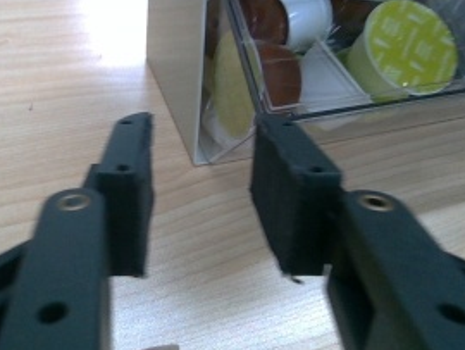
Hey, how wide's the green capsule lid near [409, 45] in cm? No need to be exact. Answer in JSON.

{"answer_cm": 5}

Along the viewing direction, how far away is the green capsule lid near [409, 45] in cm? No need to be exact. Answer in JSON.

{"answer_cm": 19}

